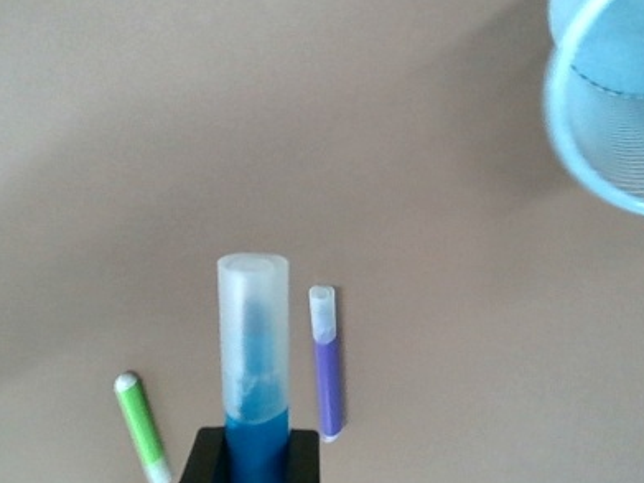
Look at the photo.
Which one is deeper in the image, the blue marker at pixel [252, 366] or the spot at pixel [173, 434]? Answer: The spot at pixel [173, 434], I'd say.
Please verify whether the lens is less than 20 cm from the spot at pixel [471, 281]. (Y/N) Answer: N
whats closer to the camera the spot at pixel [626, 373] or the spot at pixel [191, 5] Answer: The spot at pixel [191, 5], by the look of it.
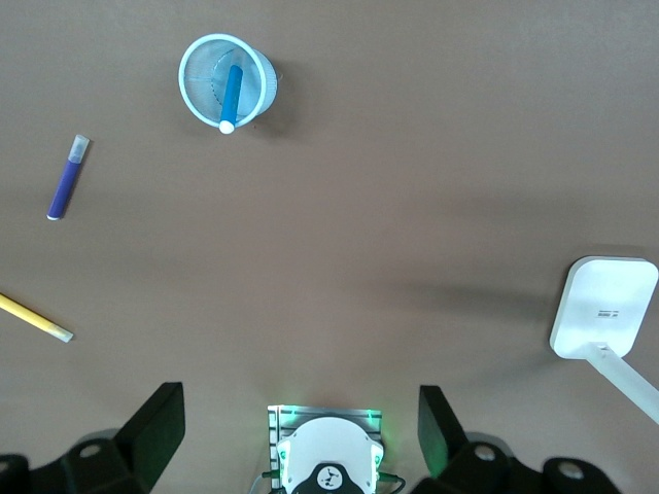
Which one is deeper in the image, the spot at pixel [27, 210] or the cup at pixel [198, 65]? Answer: The spot at pixel [27, 210], I'd say.
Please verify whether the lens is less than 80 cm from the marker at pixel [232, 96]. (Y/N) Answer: Y
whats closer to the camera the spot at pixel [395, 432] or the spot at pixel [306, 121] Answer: The spot at pixel [306, 121], by the look of it.
